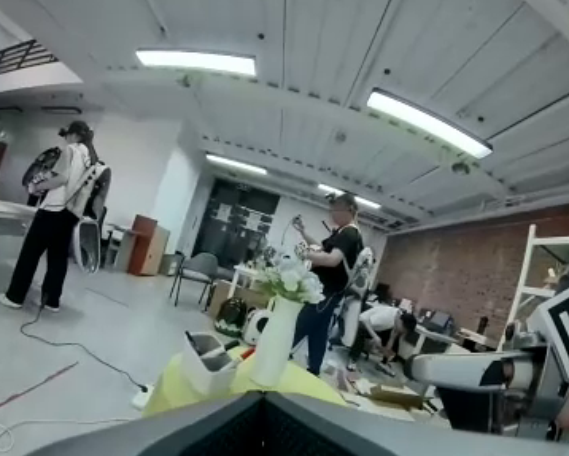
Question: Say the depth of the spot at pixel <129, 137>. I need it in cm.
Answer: 378.6

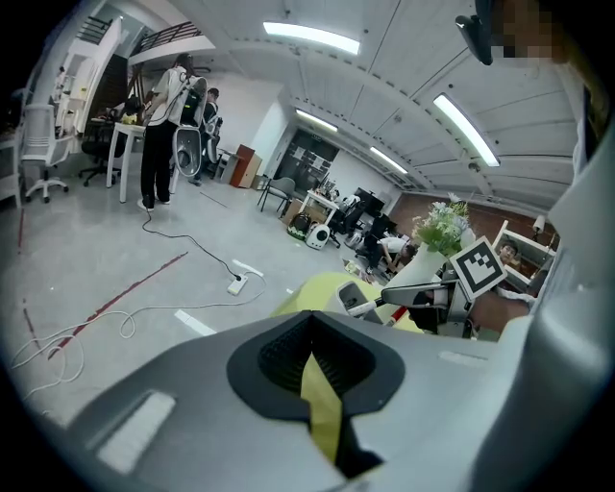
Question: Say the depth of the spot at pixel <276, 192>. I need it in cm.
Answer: 263.3

